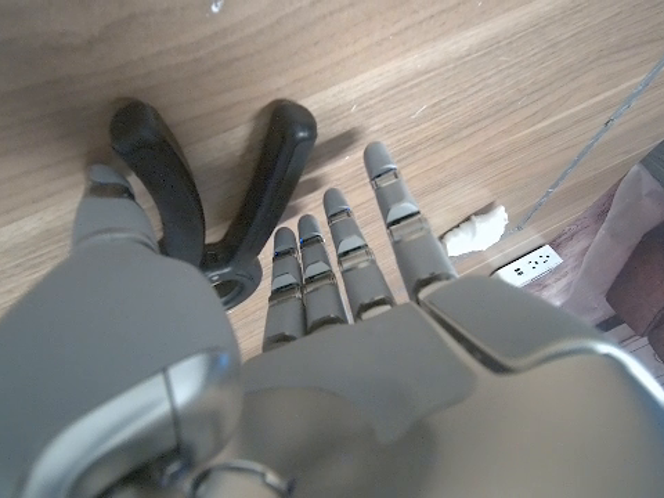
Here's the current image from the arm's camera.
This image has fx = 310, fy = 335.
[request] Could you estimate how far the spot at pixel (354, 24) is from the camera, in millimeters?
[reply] 133 millimeters
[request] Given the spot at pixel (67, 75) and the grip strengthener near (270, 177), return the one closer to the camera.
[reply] the spot at pixel (67, 75)
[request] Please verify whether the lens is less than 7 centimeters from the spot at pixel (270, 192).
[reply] no
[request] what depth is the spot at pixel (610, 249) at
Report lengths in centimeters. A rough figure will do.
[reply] 73 centimeters
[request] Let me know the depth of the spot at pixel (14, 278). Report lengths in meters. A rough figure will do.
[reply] 0.14 meters
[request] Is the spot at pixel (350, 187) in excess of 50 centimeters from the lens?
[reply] no
